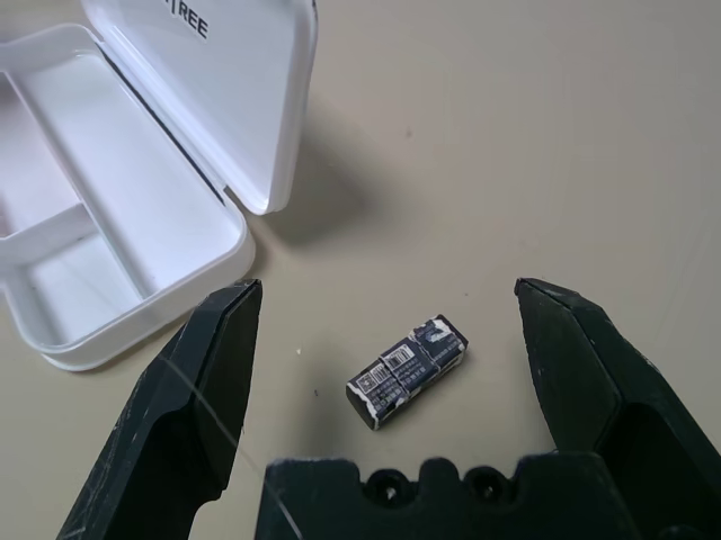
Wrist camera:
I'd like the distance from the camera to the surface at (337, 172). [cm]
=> 21.2 cm
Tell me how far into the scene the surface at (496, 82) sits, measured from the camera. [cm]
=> 24.7 cm
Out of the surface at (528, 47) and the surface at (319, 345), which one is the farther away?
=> the surface at (528, 47)
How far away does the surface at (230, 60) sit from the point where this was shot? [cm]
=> 16.2 cm
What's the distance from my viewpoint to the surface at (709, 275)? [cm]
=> 18.0 cm
